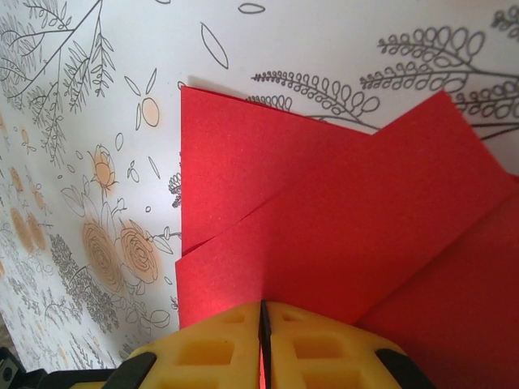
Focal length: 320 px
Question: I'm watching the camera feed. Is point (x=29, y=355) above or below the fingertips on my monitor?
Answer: below

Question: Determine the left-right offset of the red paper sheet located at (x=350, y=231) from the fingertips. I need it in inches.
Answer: right: 0.7

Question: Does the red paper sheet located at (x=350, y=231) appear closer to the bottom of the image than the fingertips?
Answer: no

